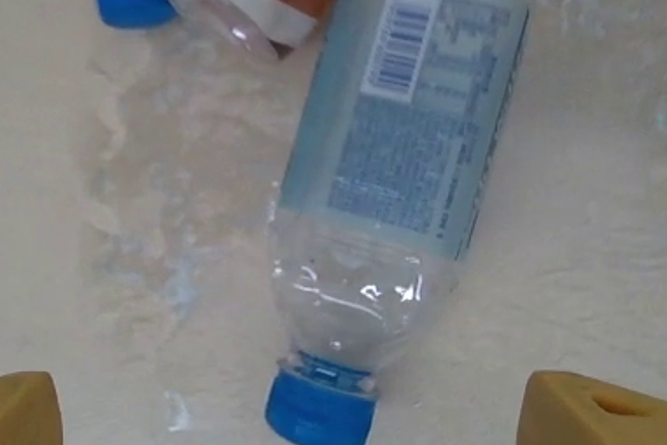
Input: Would you agree or disagree with calling it a mistake to say the blue cap near [132, 0] is left of the gripper from the camera's view?
Output: disagree
Input: Is the gripper's left side, from the camera's view, the side facing the blue cap near [132, 0]?
Output: yes
